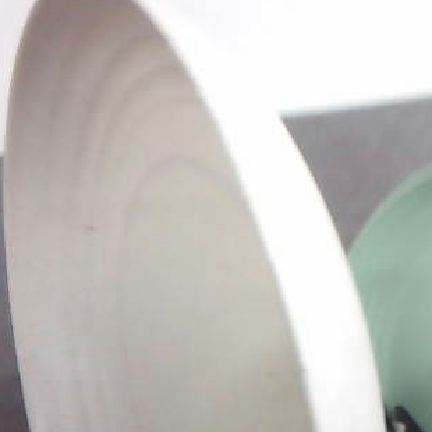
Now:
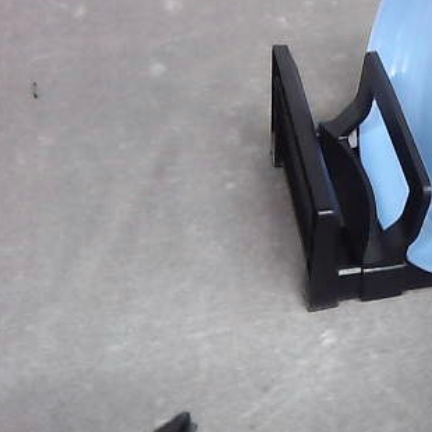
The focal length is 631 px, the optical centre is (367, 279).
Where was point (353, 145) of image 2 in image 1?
out of view
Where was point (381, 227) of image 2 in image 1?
out of view
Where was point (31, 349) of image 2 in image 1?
out of view
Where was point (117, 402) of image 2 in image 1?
out of view
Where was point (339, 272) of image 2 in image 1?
out of view
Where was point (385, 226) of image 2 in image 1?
out of view
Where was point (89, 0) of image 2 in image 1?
out of view
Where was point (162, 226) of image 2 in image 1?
out of view
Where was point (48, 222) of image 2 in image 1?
out of view
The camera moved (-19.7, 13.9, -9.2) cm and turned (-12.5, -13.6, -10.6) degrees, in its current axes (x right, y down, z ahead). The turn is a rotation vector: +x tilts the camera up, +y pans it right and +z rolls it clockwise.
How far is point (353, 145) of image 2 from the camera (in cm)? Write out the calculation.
Match in image 1: out of view, so can't triangulate
Depth ≈ 38.9 cm
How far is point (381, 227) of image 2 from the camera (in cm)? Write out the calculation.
Match in image 1: out of view, so can't triangulate
Depth ≈ 35.3 cm
